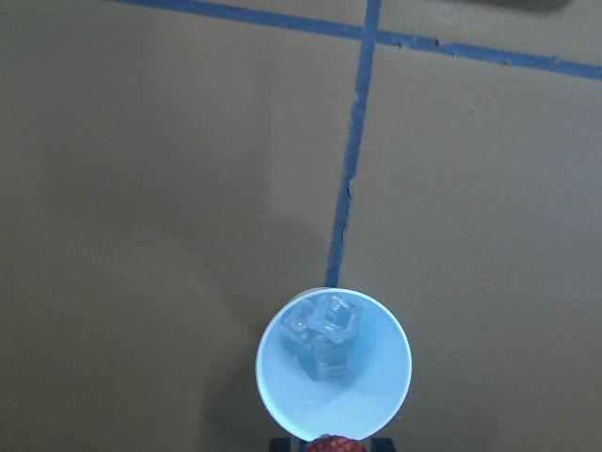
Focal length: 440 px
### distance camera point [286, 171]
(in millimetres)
Around 300 millimetres.

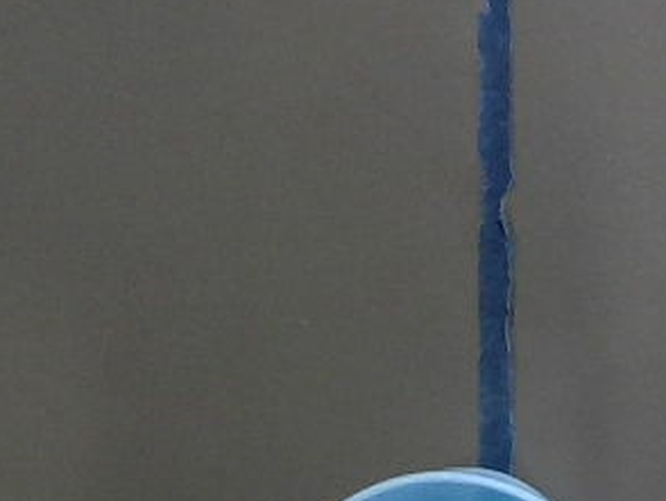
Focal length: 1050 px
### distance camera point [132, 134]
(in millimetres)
Around 318 millimetres.

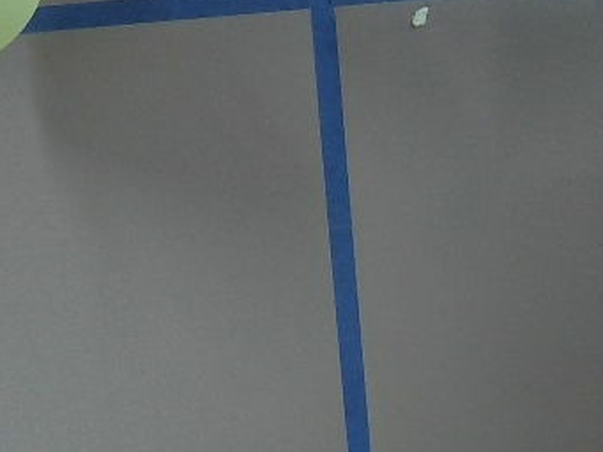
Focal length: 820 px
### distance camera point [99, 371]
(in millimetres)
Around 342 millimetres.

